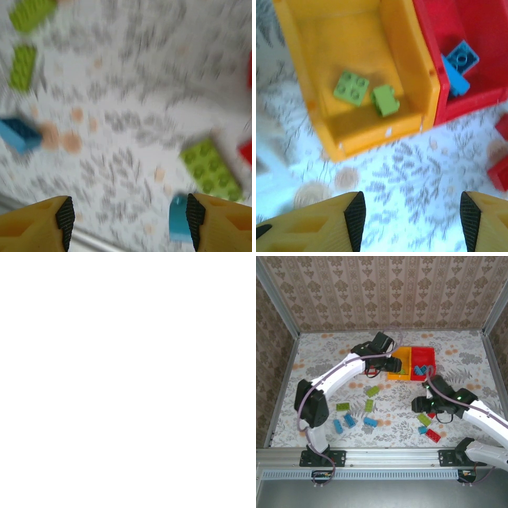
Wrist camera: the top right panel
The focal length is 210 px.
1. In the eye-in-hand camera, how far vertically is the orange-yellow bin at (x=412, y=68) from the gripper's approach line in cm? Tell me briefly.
You need 3.1 centimetres up.
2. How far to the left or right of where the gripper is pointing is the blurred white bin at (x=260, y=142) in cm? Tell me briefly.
11.4 centimetres to the left, more or less.
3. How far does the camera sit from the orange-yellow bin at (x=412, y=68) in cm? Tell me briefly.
That's 22.3 centimetres.
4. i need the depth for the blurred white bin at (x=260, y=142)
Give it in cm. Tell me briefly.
The blurred white bin at (x=260, y=142) sits about 15.2 centimetres away.
